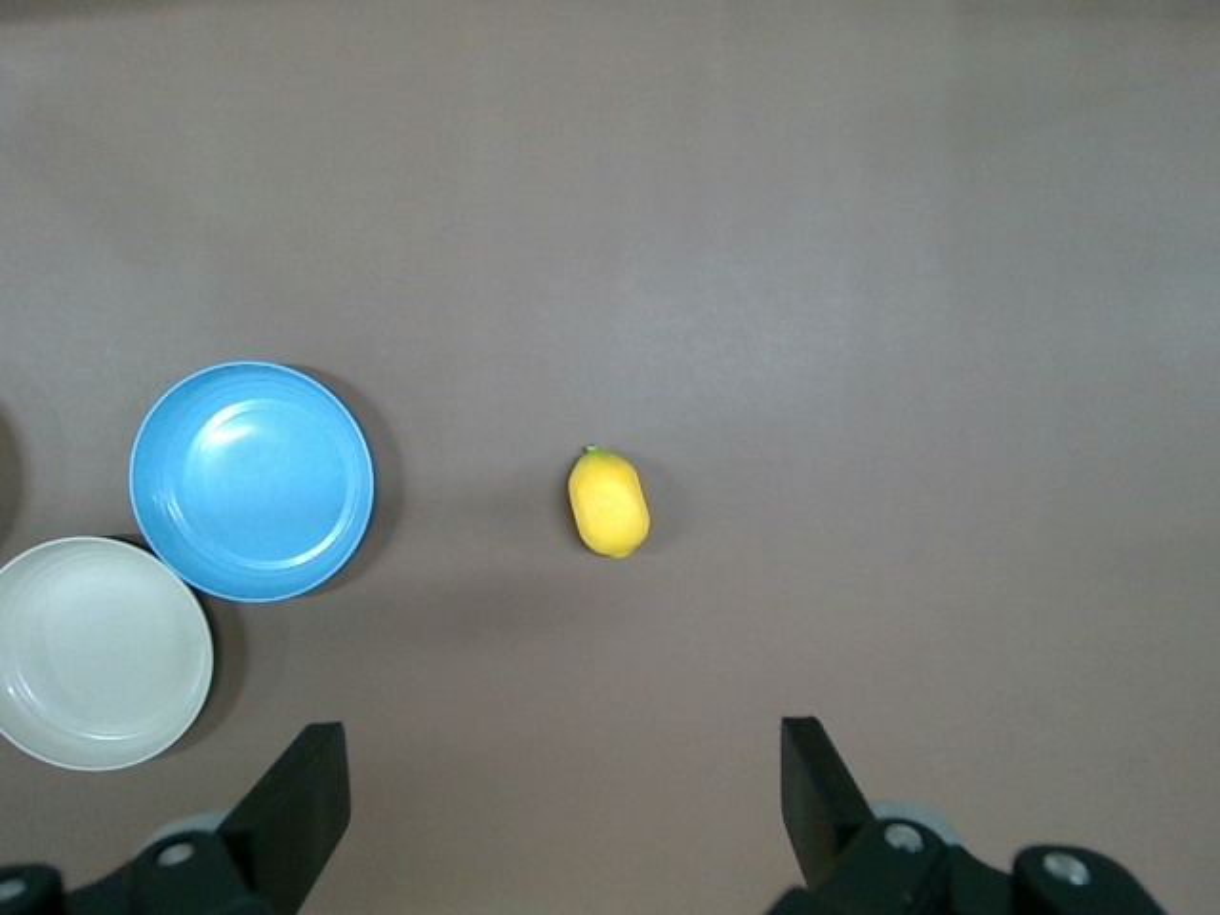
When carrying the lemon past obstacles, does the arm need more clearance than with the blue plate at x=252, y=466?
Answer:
no
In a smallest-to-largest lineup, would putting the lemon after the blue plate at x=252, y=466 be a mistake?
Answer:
yes
